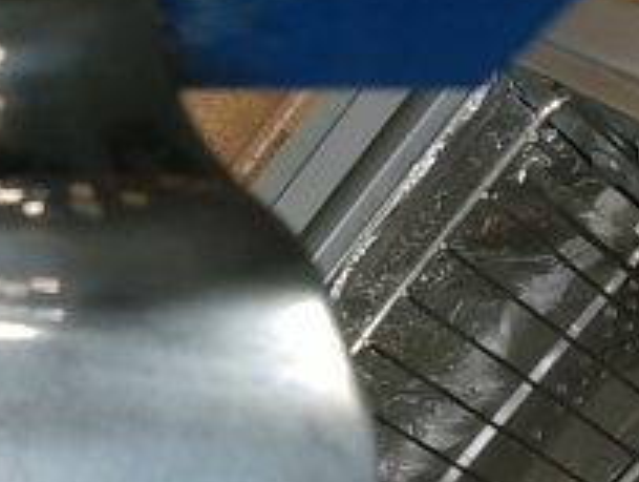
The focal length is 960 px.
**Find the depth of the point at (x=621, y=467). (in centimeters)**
41.9 centimeters.

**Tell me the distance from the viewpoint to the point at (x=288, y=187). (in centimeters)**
32.3 centimeters.

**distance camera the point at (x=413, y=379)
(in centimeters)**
36.5 centimeters.

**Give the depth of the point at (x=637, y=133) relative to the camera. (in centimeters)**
28.1 centimeters.

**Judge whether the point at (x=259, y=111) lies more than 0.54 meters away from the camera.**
Nope.

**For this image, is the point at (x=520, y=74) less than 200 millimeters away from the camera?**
Nope.

